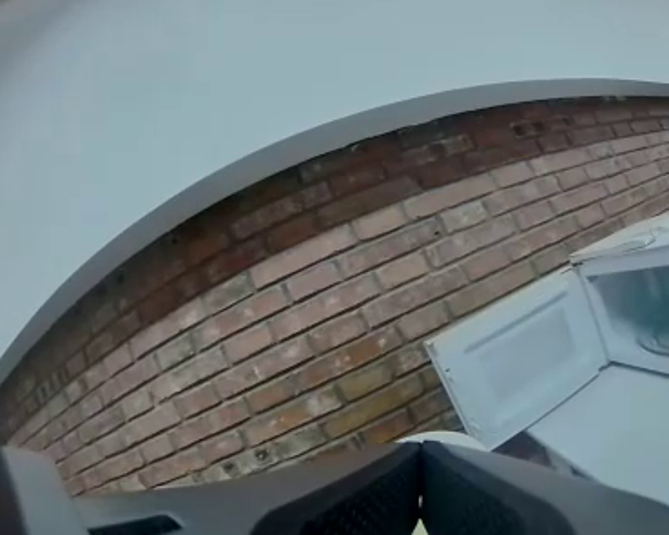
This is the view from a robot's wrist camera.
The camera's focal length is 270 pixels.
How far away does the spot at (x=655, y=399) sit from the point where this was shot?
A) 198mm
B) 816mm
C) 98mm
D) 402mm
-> A
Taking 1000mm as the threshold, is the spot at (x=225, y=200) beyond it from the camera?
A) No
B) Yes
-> A
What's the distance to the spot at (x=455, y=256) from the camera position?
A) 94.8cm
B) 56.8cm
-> B
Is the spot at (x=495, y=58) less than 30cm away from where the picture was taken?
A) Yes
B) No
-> B
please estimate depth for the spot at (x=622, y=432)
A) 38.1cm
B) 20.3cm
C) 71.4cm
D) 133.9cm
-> B
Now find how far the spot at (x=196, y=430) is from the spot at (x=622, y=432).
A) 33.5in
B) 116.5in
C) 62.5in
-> A
